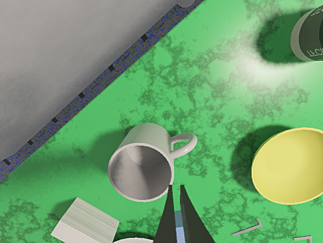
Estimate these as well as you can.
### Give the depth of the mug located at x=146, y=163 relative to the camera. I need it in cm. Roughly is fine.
28 centimetres.

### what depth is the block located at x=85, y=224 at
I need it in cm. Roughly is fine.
28 centimetres.

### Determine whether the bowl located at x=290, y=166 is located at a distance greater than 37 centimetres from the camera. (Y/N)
N.

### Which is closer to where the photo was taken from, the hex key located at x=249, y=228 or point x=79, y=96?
The hex key located at x=249, y=228.

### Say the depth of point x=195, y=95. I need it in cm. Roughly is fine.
25 centimetres.

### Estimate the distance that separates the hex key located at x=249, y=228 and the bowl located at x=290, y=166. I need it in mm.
135 millimetres.

